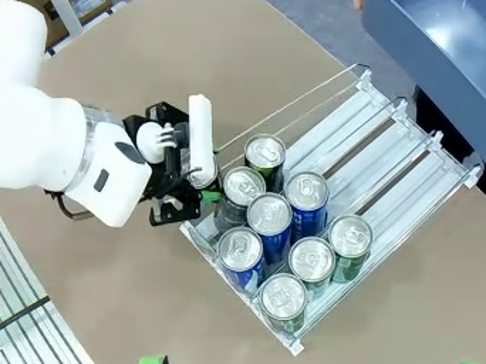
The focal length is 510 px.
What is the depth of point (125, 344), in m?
0.68
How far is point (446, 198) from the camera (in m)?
0.74
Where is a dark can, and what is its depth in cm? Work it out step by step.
Pixel: (350, 232)
Edge pixels: (333, 248), (370, 248)
Span in the image = 370 − 333 = 37 px
Physical span ≈ 4.2 cm
Depth = focal length × physical span ÷ span in the image = 510 × 4.2 ÷ 37 = 57.9 cm
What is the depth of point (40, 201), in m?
0.75
